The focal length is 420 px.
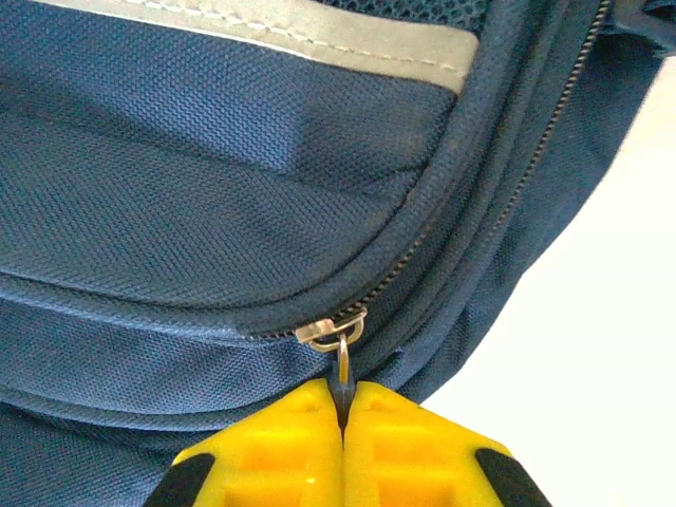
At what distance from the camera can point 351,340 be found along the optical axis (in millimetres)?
86

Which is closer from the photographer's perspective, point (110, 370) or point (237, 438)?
point (237, 438)

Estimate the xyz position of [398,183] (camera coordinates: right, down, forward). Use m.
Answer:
(0.011, -0.013, 0.078)

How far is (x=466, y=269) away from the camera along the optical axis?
9.9cm

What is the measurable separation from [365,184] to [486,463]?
50 mm

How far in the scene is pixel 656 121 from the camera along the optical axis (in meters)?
0.183

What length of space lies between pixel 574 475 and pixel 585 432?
0.020m

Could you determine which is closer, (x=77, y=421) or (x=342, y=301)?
(x=342, y=301)

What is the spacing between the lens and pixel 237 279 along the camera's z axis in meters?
0.075

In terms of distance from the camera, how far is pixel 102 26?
0.075m

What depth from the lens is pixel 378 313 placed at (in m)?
0.093

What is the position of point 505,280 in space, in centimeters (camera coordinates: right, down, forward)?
(4.8, 0.8, 11.9)

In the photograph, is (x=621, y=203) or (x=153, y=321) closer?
(x=153, y=321)

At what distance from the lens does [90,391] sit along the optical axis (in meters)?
0.093

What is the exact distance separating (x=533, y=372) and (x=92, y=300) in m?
0.174

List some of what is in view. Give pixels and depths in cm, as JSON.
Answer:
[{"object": "slider", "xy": [330, 330], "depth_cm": 7.8}]

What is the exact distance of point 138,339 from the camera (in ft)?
0.301

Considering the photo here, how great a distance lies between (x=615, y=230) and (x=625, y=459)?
102 mm
